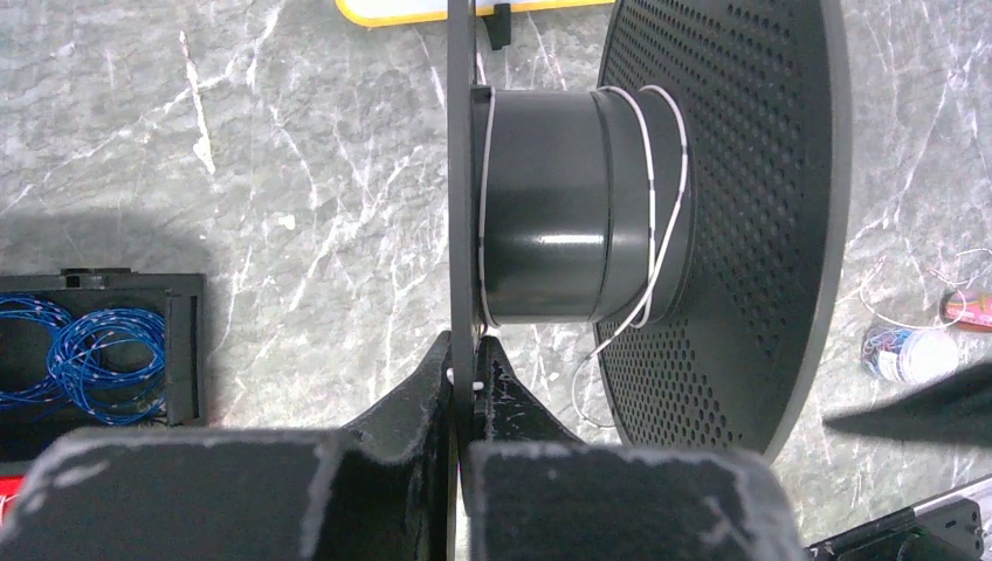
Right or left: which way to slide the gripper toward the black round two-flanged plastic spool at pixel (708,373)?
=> Right
